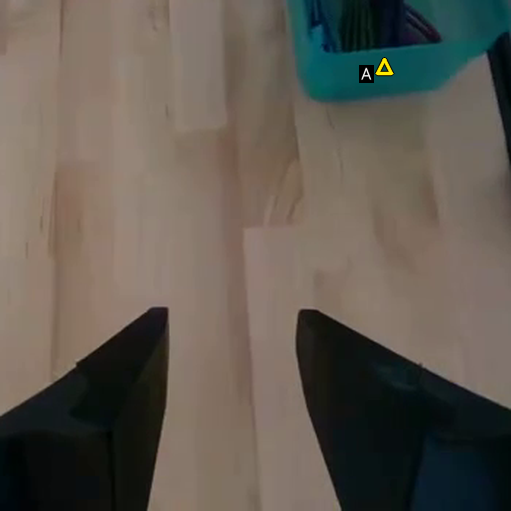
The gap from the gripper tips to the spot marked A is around 27.7 centimetres.
